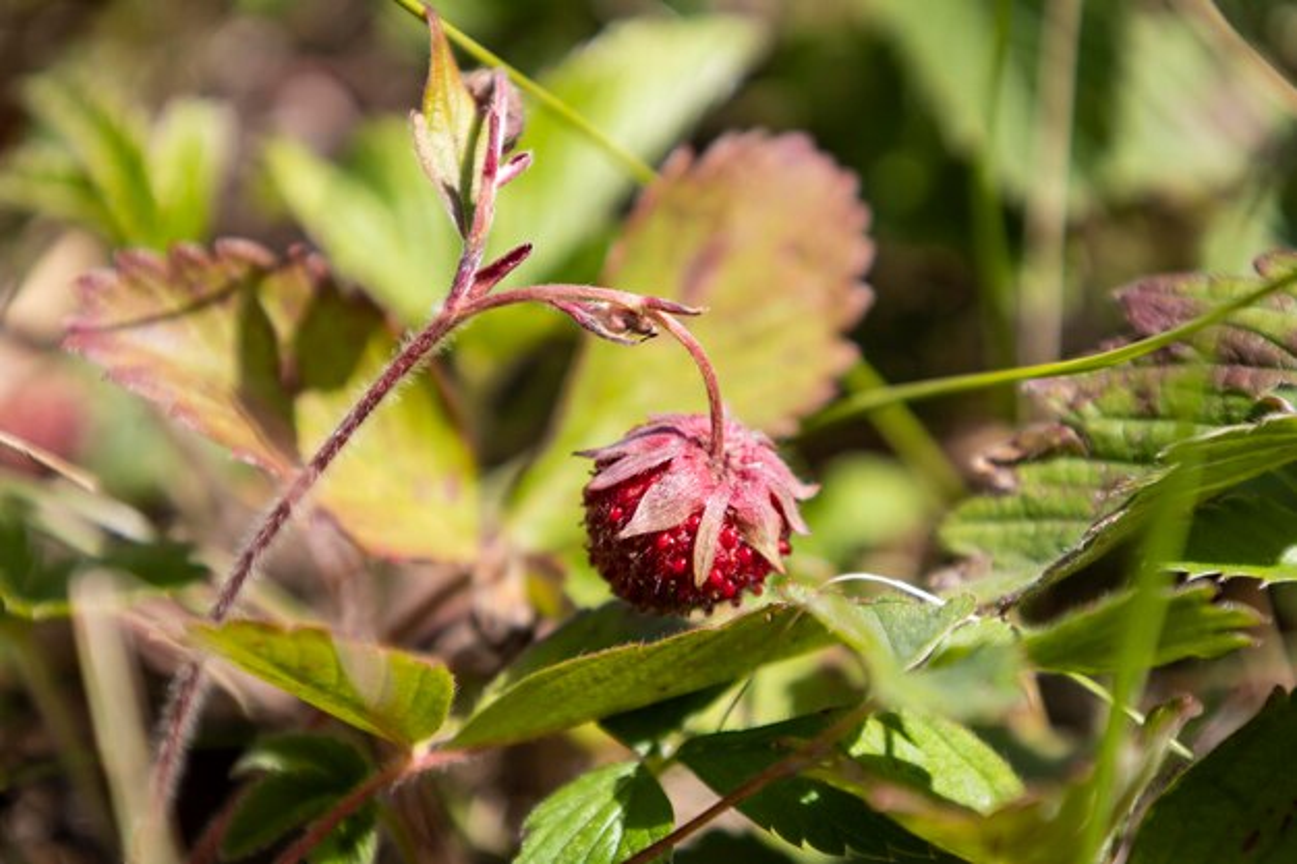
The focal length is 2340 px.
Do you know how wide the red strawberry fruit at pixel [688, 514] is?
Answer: About 0.013 m
